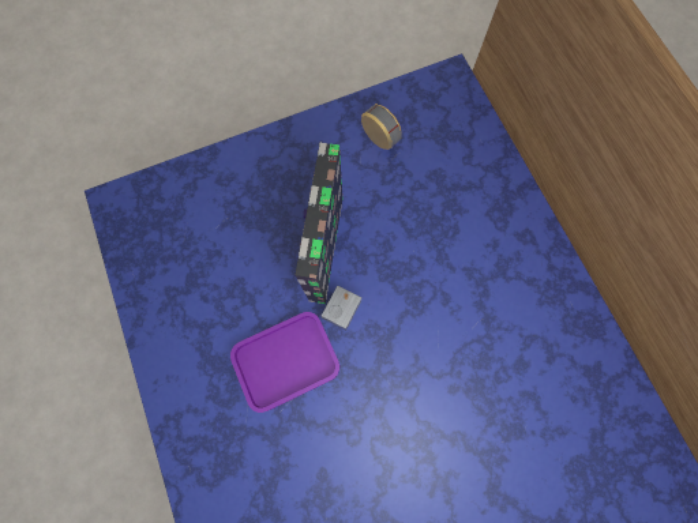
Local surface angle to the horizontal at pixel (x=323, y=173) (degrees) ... 0°
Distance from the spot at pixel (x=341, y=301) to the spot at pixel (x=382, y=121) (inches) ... 13.5 inches
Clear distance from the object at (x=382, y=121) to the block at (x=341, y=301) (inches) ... 11.5 inches
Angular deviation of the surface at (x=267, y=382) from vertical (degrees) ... 90°
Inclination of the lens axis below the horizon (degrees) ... 74°
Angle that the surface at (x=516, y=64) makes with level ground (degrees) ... 90°
